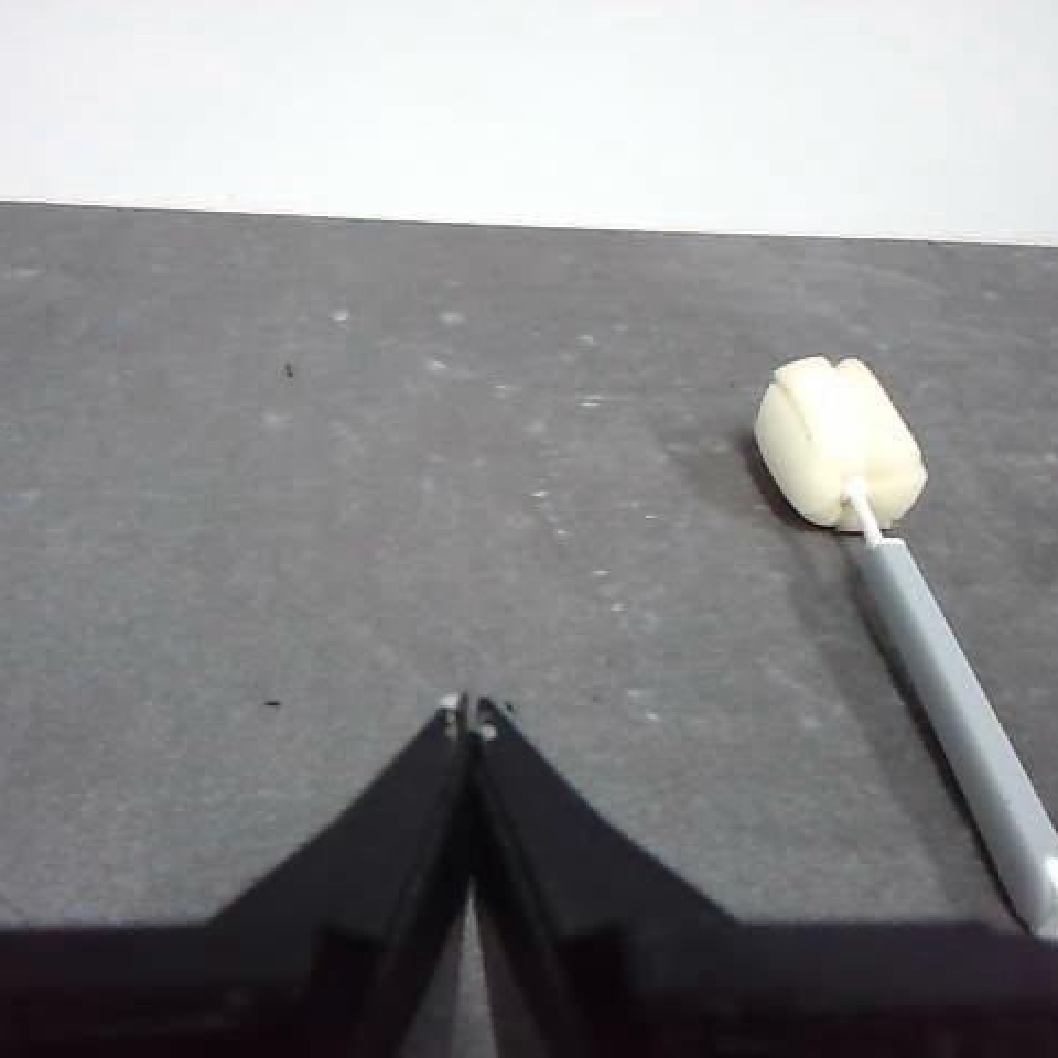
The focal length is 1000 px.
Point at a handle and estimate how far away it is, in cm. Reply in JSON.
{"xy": [1028, 849], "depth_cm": 25.9}
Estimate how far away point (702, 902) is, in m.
0.081
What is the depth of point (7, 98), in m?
0.662
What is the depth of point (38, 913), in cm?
23.9
